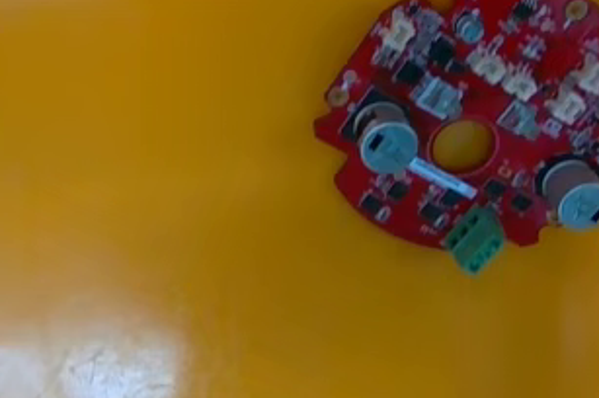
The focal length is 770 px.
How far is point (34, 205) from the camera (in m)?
0.24
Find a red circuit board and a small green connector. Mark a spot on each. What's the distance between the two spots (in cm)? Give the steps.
Red circuit board: at (562, 77), depth ≈ 21.9 cm
Small green connector: at (477, 238), depth ≈ 24.2 cm
Gap across the image ≈ 5.2 cm
Depth gap = 24.2 - 21.9 = 2.3 cm
Distance = √(gap across the image² + depth gap²) = √(5.2² + 2.3²) = 5.7 cm
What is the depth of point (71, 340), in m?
0.26
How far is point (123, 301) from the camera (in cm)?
25.2
